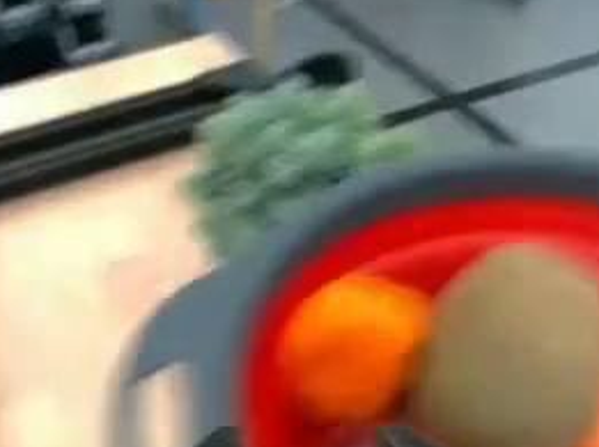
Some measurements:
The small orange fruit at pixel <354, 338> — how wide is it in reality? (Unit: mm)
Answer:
I'd put it at 37 millimetres.
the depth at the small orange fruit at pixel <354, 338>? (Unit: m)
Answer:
It's roughly 0.210 metres from the lens.
